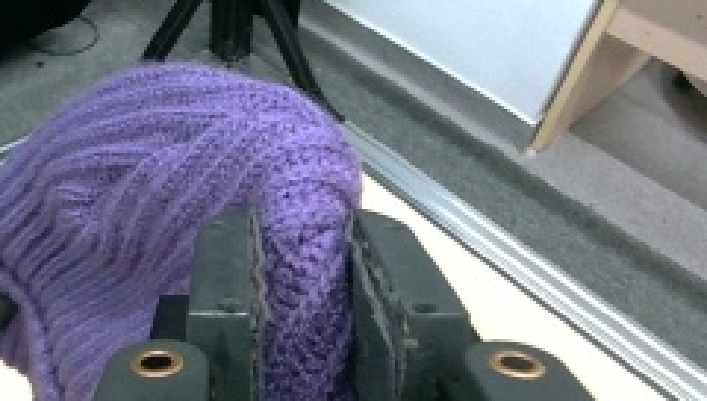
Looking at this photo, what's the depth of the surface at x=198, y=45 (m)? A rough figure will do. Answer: 1.69m
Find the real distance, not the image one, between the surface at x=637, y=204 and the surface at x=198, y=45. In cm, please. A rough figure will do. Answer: 112cm
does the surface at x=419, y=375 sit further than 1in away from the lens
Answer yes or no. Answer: yes
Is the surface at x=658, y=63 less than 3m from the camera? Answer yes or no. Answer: yes
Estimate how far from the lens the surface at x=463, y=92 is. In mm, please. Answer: 1594mm
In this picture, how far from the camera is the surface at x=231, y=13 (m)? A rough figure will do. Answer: 1.50m
